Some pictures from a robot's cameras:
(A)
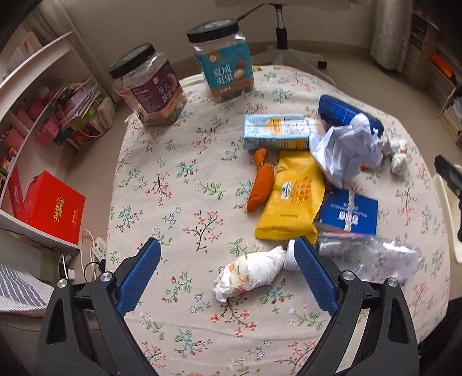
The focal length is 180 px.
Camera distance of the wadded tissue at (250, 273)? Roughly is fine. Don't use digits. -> One hundred sixty-six millimetres
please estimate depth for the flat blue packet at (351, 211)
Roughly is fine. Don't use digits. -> One hundred seventy-seven millimetres
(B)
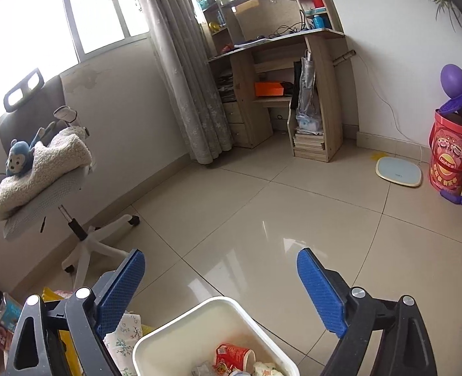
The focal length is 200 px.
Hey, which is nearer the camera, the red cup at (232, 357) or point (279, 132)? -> The red cup at (232, 357)
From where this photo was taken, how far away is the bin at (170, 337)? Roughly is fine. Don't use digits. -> Two hundred eighty-one millimetres
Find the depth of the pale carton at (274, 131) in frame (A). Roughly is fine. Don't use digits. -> Two hundred thirty-five millimetres
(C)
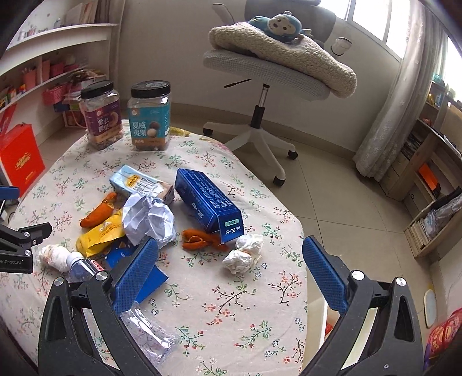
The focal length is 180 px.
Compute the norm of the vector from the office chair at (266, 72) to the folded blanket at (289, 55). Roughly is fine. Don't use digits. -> One hundred one millimetres
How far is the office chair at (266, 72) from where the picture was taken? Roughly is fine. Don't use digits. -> Four hundred seventy-seven millimetres
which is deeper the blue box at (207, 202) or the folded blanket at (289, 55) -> The folded blanket
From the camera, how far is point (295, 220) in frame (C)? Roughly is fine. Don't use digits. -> Three hundred thirty-seven millimetres
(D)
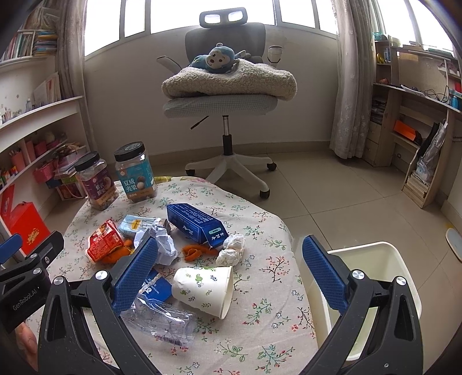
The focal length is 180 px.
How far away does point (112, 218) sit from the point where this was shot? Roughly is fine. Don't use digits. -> Four hundred nineteen millimetres
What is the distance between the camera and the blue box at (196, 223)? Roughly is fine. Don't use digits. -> Three hundred seventeen millimetres
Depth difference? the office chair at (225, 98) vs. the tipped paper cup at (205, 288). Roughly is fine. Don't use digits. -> Three hundred ninety-eight millimetres
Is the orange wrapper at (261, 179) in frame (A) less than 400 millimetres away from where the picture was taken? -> Yes
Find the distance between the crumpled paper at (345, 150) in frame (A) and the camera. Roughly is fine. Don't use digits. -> One hundred seventy-three millimetres
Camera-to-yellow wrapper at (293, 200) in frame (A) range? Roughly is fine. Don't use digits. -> One hundred ninety-nine millimetres
